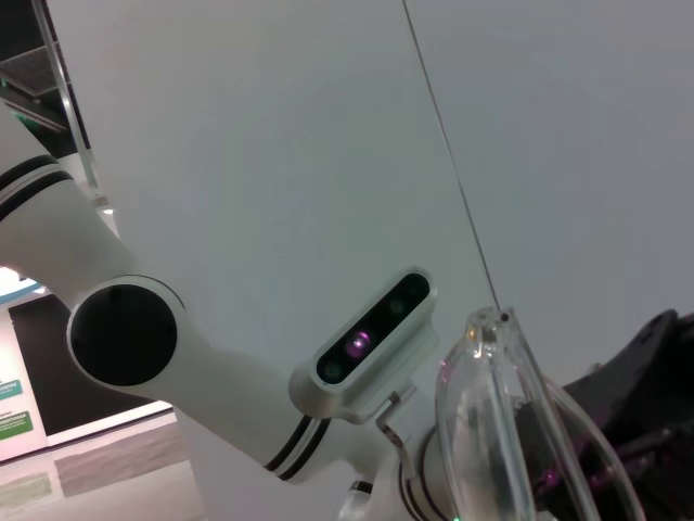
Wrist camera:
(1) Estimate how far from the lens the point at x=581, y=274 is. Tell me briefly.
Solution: In camera coordinates, the point at x=581, y=274 has a depth of 71.6 centimetres.
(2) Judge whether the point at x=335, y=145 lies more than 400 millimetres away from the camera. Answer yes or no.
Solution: yes
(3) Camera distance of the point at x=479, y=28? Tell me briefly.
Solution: The depth of the point at x=479, y=28 is 71.3 centimetres.
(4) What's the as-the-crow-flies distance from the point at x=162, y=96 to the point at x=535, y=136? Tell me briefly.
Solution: The point at x=162, y=96 and the point at x=535, y=136 sit about 41.1 centimetres from each other.
